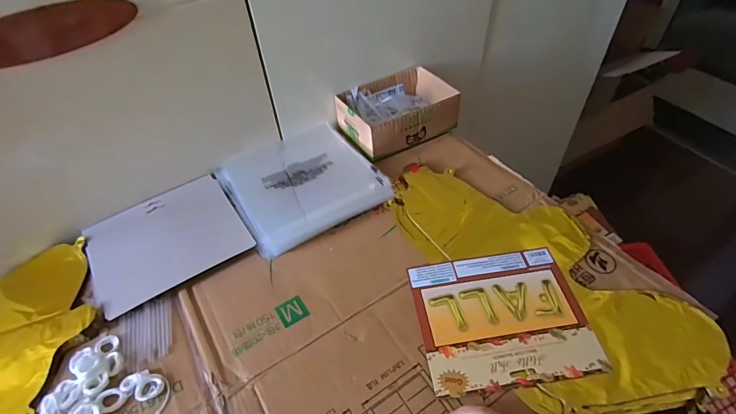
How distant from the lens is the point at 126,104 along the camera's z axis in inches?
25.00

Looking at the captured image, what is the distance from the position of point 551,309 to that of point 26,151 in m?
0.735

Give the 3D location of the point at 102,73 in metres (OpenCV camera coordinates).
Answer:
(-0.402, -0.202, 0.608)

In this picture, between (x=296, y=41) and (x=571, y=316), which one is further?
(x=296, y=41)

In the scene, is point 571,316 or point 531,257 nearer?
point 571,316

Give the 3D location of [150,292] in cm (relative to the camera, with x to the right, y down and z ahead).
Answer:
(-28.3, 11.1, 52.3)

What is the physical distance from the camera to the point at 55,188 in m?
0.595

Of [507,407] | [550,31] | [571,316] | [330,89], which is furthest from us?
[550,31]

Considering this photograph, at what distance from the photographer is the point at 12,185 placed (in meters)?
0.562

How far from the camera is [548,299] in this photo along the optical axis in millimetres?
492

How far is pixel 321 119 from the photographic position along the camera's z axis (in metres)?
0.740

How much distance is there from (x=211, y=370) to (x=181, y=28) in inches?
20.61

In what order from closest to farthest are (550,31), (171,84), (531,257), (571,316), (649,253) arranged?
(571,316) < (531,257) < (171,84) < (649,253) < (550,31)

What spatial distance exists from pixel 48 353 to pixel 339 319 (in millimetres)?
341

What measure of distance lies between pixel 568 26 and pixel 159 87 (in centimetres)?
128.9

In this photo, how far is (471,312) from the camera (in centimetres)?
48.1

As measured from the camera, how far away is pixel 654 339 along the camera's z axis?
45.6 cm

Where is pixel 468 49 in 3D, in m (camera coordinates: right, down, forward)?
(0.207, -0.323, 0.827)

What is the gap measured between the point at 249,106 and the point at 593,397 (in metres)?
0.646

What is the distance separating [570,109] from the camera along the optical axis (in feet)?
4.760

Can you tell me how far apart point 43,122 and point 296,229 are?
0.392 metres

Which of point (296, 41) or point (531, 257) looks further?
point (296, 41)

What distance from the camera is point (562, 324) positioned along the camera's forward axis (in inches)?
18.42
